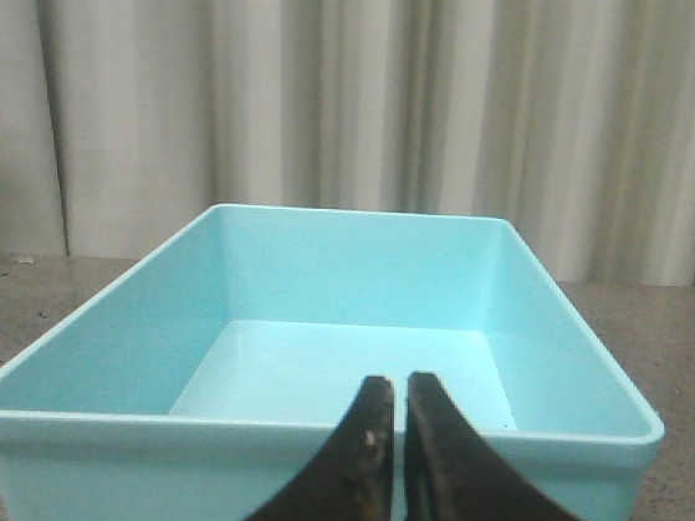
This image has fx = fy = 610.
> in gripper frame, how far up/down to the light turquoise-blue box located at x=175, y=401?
Down: 0.142 meters
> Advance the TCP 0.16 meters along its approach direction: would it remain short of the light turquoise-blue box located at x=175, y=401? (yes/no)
Yes
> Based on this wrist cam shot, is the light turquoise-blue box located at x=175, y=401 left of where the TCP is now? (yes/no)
Yes
